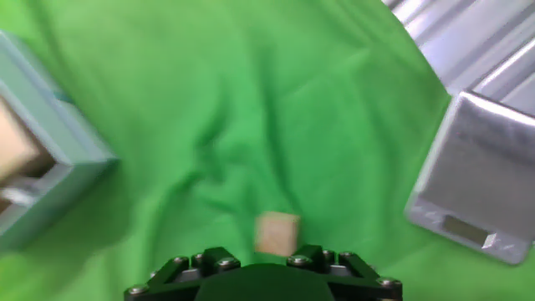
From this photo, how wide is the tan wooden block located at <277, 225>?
3.5 centimeters.
